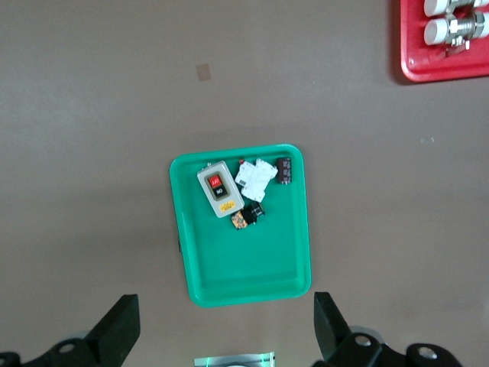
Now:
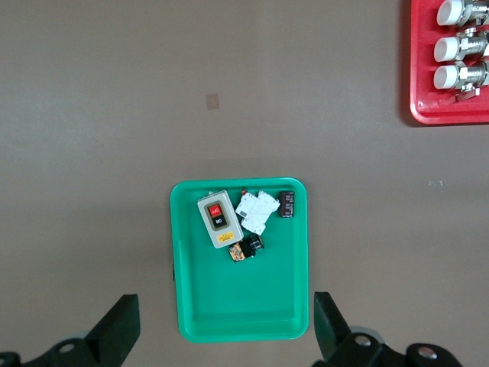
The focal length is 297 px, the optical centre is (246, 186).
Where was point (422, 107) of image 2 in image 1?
[412, 64]
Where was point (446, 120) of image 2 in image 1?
[437, 76]
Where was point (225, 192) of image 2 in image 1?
[223, 162]
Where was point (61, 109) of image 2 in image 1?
[50, 90]
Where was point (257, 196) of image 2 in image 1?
[254, 165]
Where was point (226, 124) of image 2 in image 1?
[219, 94]
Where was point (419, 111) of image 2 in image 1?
[410, 68]
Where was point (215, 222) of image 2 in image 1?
[216, 192]
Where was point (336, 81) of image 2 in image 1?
[327, 43]
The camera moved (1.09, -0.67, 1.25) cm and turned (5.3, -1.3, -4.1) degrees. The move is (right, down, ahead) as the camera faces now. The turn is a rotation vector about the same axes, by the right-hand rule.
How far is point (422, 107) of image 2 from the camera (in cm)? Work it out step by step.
Match in image 1: (412, 64)
Lens distortion: small
With the camera's turn undone = (412, 64) rotated by (-5.3, 1.3, 4.1) degrees = (423, 106)
Disparity in x = 423 − 422 = 1 px, too small to triangulate
Estimated depth ≈ 57.6 cm
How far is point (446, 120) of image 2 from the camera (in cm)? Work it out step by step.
Match in image 1: (437, 76)
Lens distortion: small
With the camera's turn undone = (437, 76) rotated by (-5.3, 1.3, 4.1) degrees = (448, 119)
Disparity in x = 448 − 446 = 2 px, too small to triangulate
Estimated depth ≈ 56.9 cm
